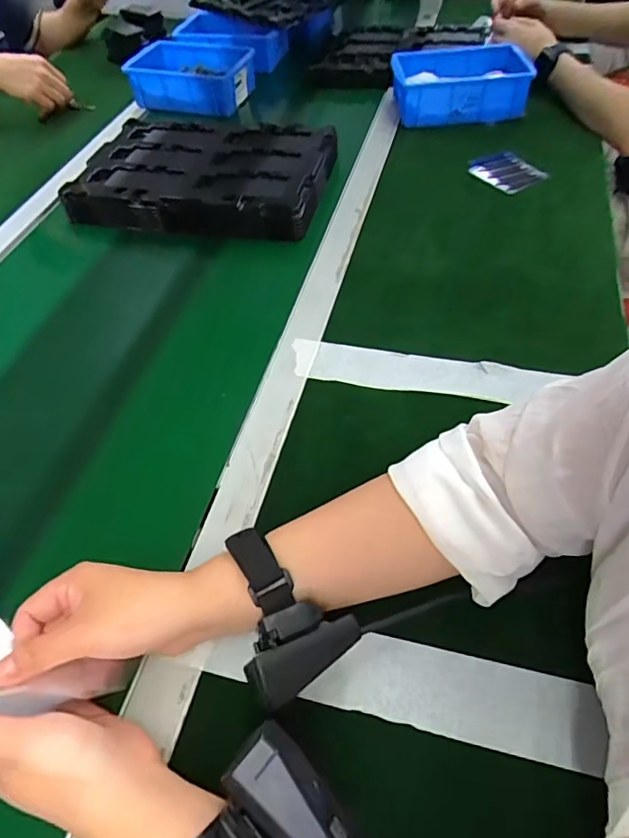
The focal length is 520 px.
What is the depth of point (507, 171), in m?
0.799
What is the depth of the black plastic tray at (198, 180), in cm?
76.5
